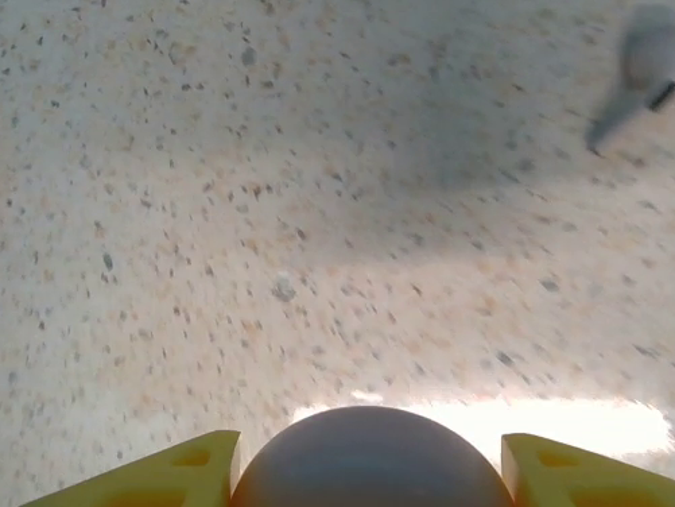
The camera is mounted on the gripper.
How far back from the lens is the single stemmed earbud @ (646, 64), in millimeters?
127 millimeters
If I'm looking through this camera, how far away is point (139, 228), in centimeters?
18.0 centimeters
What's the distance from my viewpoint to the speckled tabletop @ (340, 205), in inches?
6.3 inches
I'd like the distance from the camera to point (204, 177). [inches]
6.7 inches
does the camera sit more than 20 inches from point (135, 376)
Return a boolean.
false
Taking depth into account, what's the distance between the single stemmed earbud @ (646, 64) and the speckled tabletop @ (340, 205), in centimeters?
8.9 centimeters
